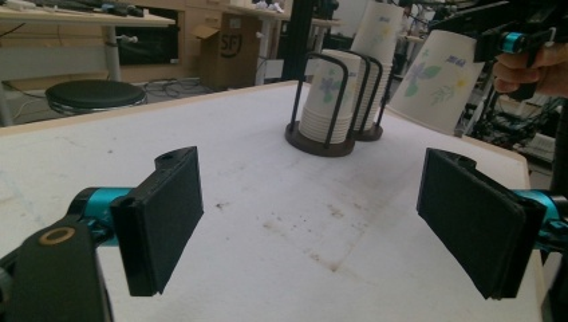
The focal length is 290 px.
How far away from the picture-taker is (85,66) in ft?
5.697

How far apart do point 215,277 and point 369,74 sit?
1.172 ft

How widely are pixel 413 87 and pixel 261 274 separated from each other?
0.693ft

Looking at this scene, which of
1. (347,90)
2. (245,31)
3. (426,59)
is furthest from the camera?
(245,31)

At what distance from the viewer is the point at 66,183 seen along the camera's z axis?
10.73 inches

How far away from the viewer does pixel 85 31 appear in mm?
1847

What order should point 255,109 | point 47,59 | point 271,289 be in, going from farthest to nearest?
point 47,59
point 255,109
point 271,289

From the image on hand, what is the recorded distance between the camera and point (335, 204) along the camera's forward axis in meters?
0.311

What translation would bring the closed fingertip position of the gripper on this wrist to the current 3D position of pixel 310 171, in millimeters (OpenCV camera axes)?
(23, 5, 253)

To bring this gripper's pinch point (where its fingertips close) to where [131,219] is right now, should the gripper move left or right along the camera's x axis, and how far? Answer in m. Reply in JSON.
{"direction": "left", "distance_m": 0.041}

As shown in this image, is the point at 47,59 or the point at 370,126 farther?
the point at 47,59

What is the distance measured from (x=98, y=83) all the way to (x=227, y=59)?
1660 millimetres

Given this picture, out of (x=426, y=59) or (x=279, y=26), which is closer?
(x=426, y=59)

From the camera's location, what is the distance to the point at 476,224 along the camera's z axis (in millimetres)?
76

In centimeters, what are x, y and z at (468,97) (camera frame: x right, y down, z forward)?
(16.8, -5.8, 26.3)

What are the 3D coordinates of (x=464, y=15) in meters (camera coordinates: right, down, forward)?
(0.180, -0.145, 0.288)

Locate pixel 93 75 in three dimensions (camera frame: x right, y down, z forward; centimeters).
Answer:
(-122.2, -54.4, 184.5)

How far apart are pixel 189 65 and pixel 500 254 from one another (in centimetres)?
316.7

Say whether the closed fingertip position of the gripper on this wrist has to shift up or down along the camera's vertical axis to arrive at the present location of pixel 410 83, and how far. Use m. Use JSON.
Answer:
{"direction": "up", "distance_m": 0.080}

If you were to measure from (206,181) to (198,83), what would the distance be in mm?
2765

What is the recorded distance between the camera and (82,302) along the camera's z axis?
0.138 feet

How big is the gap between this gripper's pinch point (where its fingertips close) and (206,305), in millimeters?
129

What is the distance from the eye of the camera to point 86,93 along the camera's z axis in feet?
3.387

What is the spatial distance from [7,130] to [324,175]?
37.7 cm

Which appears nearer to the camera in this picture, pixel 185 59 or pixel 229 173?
pixel 229 173

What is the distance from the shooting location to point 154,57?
268.1 cm

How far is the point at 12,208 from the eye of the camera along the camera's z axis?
0.768 feet
